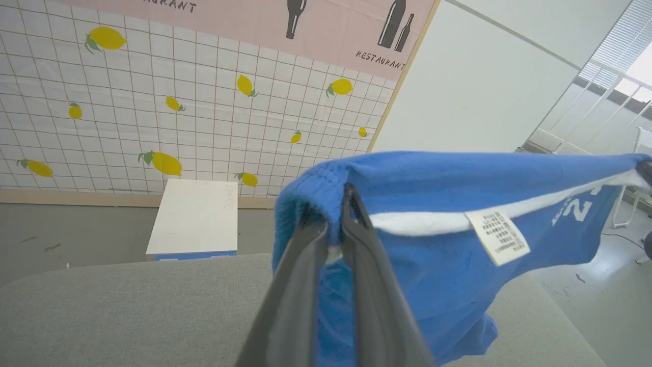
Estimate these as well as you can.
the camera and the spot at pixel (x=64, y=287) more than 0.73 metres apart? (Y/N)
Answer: N.
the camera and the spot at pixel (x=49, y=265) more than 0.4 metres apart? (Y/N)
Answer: Y.
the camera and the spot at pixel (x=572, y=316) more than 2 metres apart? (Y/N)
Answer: N.
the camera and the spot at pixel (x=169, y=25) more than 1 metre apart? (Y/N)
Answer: N.
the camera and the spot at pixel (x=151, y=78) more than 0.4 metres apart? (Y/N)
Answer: Y.
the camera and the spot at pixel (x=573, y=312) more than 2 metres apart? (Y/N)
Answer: N.
